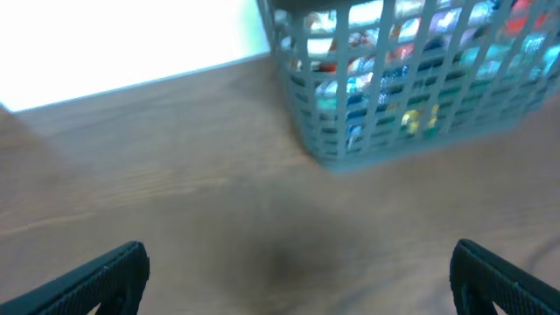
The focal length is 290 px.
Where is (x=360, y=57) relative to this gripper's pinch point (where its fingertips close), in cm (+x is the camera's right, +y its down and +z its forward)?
(6.9, -12.1, 15.1)

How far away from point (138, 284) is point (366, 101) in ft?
0.88

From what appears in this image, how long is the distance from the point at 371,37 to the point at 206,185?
30.7 centimetres

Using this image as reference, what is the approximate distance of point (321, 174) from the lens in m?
0.41

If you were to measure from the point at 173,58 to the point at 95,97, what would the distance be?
202 mm

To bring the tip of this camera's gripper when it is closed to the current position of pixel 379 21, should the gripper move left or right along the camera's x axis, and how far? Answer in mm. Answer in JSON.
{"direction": "right", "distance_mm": 77}

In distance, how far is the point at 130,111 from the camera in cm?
58.5

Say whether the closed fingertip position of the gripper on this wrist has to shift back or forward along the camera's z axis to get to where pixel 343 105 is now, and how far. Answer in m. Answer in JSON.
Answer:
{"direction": "forward", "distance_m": 0.196}

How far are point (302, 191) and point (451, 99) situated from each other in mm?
214

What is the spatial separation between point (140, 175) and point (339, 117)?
1.118 ft

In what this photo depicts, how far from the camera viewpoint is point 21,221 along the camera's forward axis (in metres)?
0.44

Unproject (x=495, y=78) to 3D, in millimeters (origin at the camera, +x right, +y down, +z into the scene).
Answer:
(238, -89, 313)

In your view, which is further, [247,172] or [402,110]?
[247,172]

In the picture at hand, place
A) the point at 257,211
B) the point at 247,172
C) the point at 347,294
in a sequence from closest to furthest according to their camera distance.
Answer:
the point at 347,294 < the point at 257,211 < the point at 247,172

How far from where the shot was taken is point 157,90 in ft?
2.03

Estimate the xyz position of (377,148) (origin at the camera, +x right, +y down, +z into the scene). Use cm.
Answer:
(12.7, -1.3, 37.8)

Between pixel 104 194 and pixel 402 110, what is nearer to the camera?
pixel 402 110

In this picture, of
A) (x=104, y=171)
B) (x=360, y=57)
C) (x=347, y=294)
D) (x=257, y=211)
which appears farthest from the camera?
(x=104, y=171)

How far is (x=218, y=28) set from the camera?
59.3 cm

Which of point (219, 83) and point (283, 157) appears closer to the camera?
point (283, 157)

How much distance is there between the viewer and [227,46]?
0.63m

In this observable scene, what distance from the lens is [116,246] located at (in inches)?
15.20

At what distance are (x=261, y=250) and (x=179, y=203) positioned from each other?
0.15m

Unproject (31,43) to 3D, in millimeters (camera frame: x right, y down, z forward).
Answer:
(-497, -228, 558)

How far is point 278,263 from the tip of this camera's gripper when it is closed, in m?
0.26

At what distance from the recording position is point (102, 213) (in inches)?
16.78

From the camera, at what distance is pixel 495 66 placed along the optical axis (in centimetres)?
29.7
